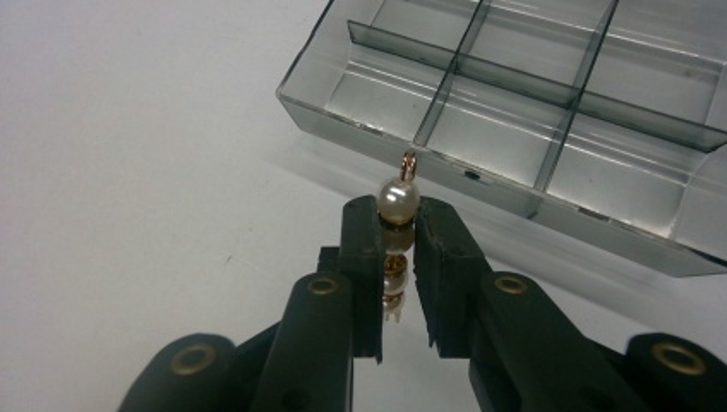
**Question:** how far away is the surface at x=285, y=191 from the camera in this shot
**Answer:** 7.9 in.

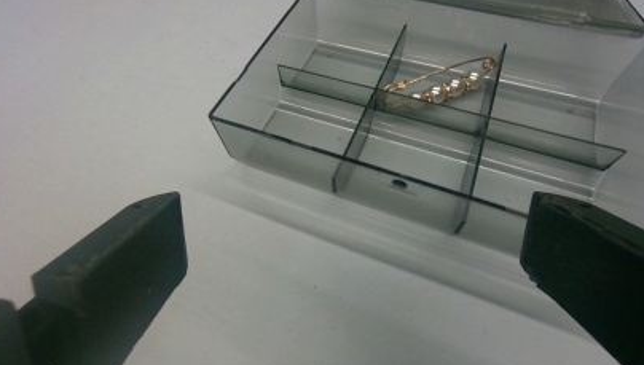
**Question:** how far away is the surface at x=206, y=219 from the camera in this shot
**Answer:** 7.2 in.

